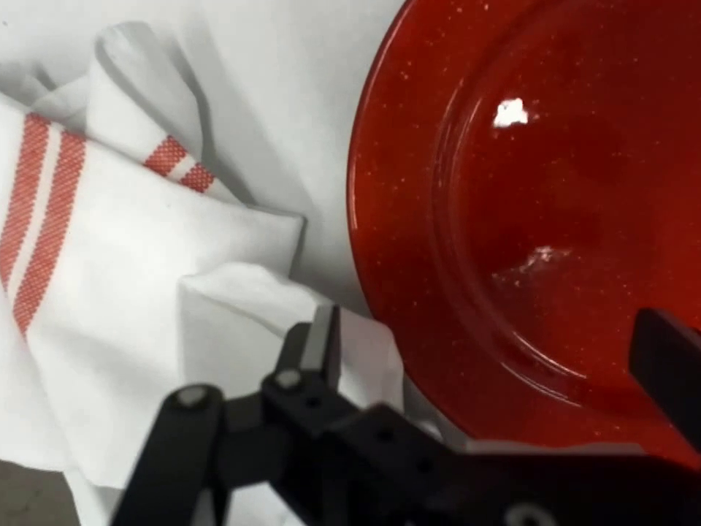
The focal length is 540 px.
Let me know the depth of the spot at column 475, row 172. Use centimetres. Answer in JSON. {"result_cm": 22.4}
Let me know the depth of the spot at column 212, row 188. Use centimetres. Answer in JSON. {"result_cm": 22.1}
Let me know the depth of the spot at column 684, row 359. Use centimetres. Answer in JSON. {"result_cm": 12.9}
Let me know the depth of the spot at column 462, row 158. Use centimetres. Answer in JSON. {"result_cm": 22.2}
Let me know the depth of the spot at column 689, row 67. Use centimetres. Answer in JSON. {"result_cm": 20.0}
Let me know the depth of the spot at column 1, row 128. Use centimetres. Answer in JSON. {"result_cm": 21.5}
